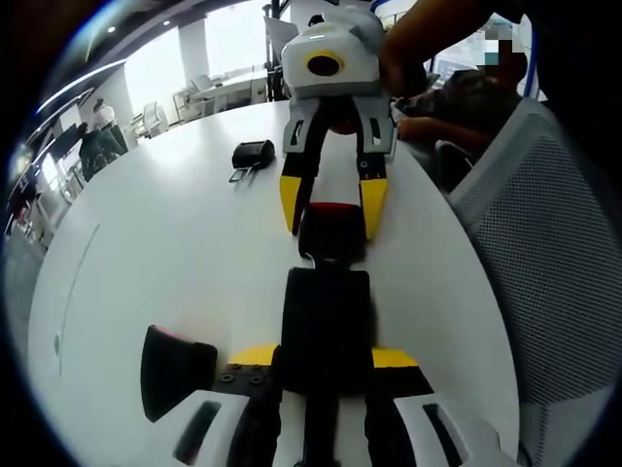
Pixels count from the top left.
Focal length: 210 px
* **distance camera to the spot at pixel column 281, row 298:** 143 mm
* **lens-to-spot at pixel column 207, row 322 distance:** 130 mm
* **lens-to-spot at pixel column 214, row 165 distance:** 258 mm
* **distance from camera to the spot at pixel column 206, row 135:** 350 mm
